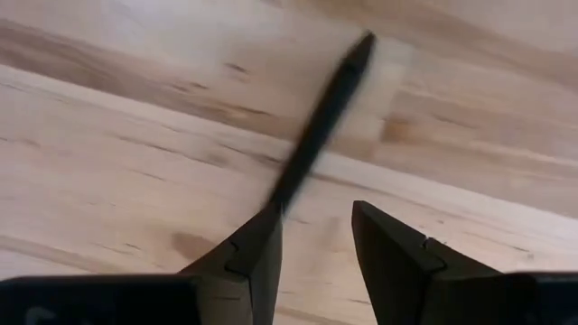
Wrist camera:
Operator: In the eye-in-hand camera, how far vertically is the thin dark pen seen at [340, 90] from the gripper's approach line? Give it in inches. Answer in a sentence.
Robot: Aligning the fingers with the thin dark pen, as seen in the wrist camera, takes a vertical move of 1.7 in up.
